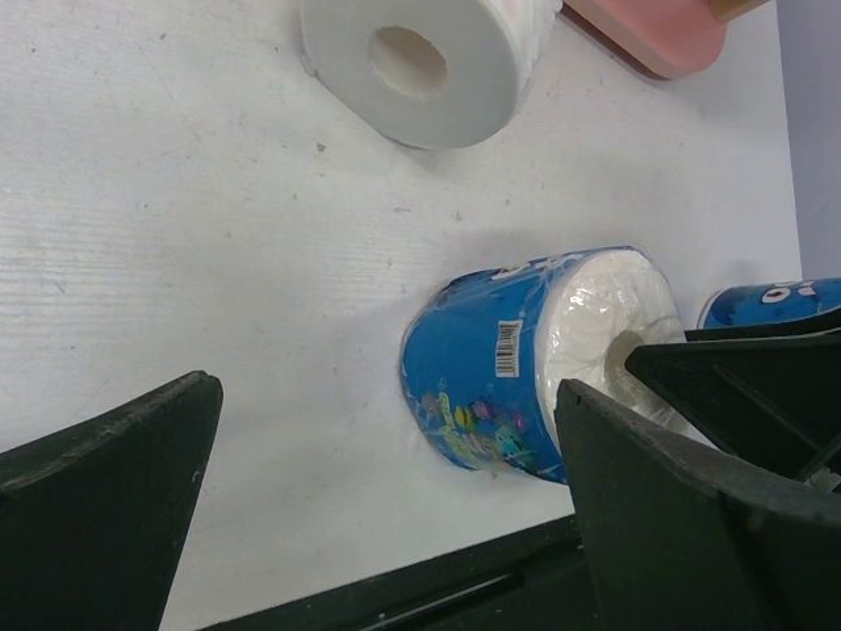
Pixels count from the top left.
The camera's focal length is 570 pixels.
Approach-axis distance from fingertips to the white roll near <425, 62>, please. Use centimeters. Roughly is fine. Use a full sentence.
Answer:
Measured along the approach axis, the fingertips are short of the white roll near <425, 62> by 18cm.
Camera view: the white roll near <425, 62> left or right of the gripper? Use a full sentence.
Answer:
From the hand's current position, the white roll near <425, 62> is to the right.
